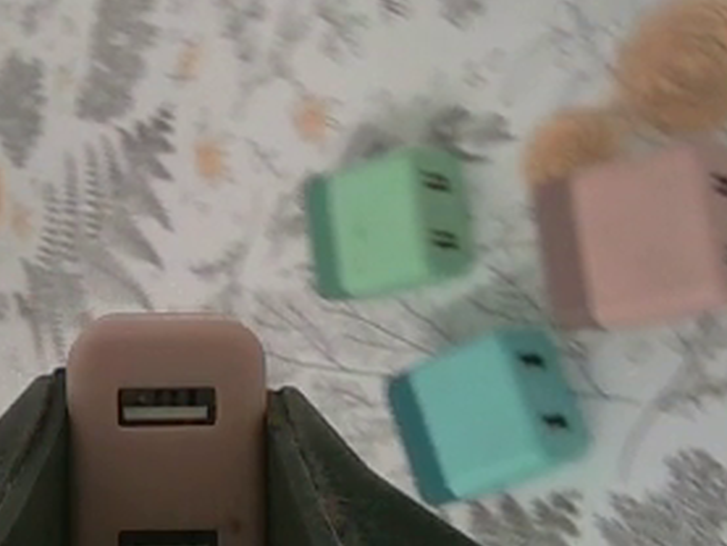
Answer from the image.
From the lens, the spot at [329, 143] is about 37.0cm away.
The estimated depth of the spot at [339, 400] from the camera is 36.5cm.
Subtracting the depth of the spot at [402, 266] from that of the spot at [17, 22] gives 20.3cm.
The spot at [539, 528] sits 31.2cm from the camera.
The spot at [177, 355] sits 12.9cm from the camera.
The depth of the spot at [77, 153] is 47.8cm.
Between the spot at [177, 355] and the spot at [539, 528], the distance is 20.7cm.
Measured in 3D, the distance from the spot at [329, 143] to the spot at [339, 400] is 9.1cm.
